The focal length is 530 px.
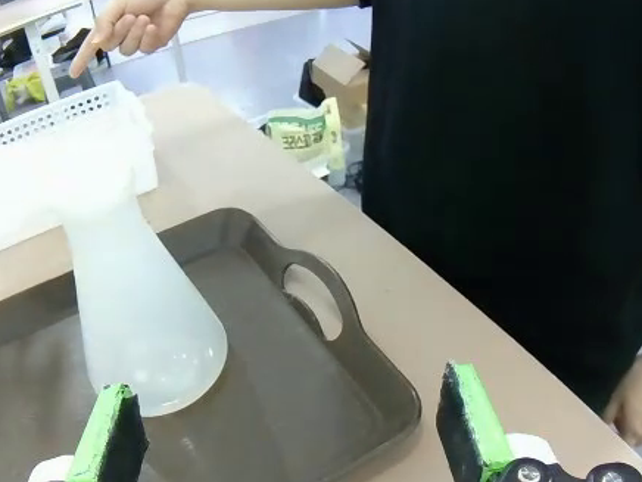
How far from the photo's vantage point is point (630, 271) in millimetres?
375

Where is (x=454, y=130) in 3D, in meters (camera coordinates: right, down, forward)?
(0.108, -0.089, 0.419)

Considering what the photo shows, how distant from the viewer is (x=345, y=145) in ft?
6.804

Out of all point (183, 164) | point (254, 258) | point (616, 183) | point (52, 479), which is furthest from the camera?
point (183, 164)

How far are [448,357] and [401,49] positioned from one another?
10.05 inches

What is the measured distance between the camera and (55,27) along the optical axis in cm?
390.7

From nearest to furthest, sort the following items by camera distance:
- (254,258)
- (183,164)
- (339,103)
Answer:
(254,258)
(183,164)
(339,103)

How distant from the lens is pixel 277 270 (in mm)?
439

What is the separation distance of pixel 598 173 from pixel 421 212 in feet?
0.581

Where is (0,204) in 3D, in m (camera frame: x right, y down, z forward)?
(-0.332, -0.042, 0.488)

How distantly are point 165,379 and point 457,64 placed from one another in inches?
12.23

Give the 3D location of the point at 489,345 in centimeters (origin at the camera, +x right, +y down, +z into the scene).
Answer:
(12.4, 7.5, 37.4)

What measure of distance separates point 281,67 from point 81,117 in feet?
8.969

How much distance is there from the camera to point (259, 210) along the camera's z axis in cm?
53.2

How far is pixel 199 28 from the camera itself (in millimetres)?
4123

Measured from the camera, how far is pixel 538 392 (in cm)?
33.8

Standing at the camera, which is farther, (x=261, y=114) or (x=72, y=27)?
(x=72, y=27)

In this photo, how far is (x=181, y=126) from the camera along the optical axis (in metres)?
0.712

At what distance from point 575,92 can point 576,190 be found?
74mm

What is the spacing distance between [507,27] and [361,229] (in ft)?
0.737

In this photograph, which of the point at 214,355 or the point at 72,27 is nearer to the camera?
the point at 214,355

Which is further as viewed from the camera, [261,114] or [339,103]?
[261,114]

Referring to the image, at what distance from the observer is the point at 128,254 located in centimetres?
29.0
